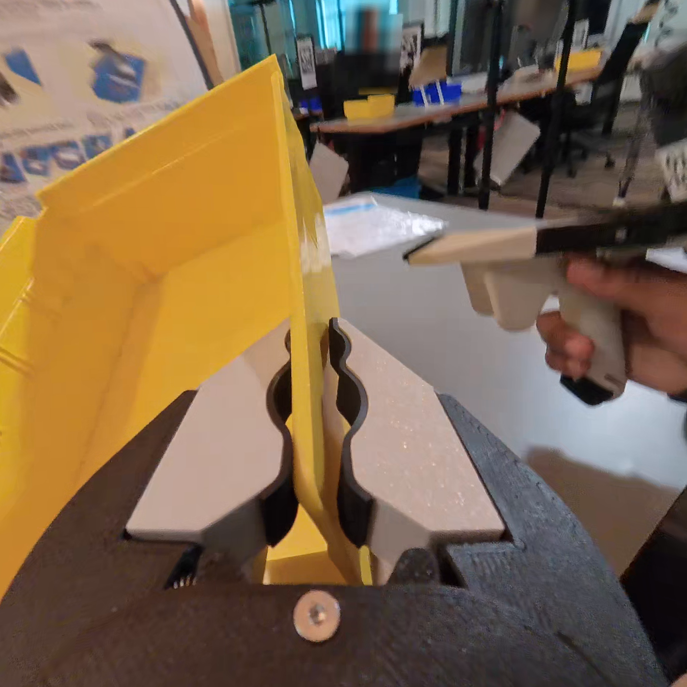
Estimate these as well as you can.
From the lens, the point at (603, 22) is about 458.3 centimeters away.
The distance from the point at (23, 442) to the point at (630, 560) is 34.4 centimeters.
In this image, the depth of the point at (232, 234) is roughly 32.5 centimeters.
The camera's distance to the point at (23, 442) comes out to 20.9 centimeters.
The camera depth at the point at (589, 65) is 359.2 centimeters.
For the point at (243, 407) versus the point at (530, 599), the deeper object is the point at (243, 407).
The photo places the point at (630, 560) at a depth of 21.6 centimeters.
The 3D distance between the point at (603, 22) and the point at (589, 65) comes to 168.0 centimeters.
